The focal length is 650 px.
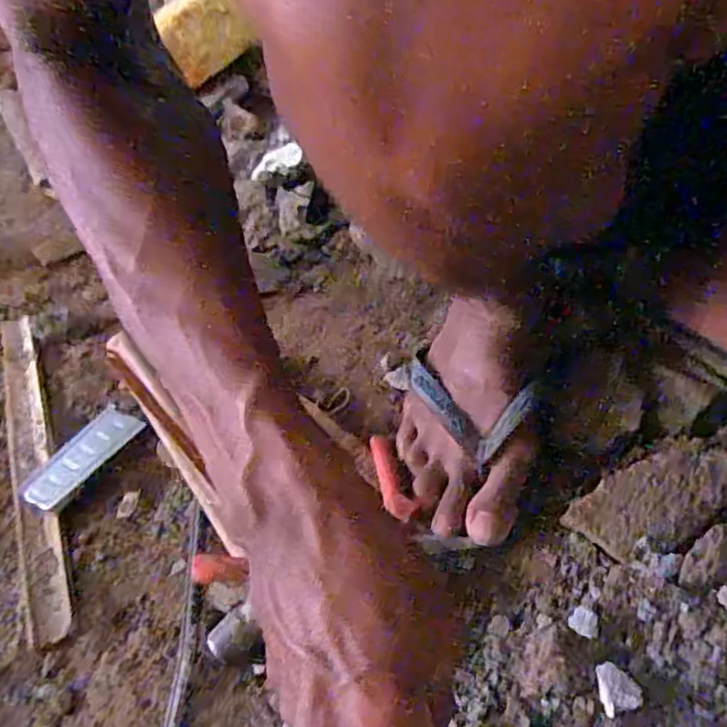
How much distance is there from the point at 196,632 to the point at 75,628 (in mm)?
91

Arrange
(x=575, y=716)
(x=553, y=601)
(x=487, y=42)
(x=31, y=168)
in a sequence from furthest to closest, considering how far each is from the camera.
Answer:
(x=31, y=168) → (x=487, y=42) → (x=553, y=601) → (x=575, y=716)

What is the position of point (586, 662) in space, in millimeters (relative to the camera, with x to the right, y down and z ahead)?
(125, 167, 341)

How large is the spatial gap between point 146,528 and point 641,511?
1.142ft

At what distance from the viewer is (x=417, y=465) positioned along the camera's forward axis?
45.5 centimetres

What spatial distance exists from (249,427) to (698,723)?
0.906 feet

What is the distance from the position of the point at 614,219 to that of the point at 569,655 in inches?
12.01

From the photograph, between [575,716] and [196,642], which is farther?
[196,642]

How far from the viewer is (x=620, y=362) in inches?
18.46

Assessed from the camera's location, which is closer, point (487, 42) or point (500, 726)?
point (500, 726)

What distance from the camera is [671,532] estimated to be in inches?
15.17

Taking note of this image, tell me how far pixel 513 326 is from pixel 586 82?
6.77 inches

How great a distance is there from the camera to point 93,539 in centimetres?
48.2

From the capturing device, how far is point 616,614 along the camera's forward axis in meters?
0.36

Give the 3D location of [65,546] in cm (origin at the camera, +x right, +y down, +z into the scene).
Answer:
(-21.3, 13.3, 47.7)

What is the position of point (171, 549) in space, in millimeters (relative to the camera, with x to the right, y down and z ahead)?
(-137, 135, 468)

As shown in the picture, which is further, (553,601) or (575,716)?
(553,601)

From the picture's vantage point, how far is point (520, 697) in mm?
333

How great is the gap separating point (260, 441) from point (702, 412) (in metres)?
0.34

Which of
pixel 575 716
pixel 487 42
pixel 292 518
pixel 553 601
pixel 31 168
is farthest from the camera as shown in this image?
pixel 31 168

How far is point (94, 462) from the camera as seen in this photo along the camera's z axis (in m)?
0.52

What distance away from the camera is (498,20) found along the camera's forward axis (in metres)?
0.45

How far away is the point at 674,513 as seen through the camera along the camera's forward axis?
0.40 metres
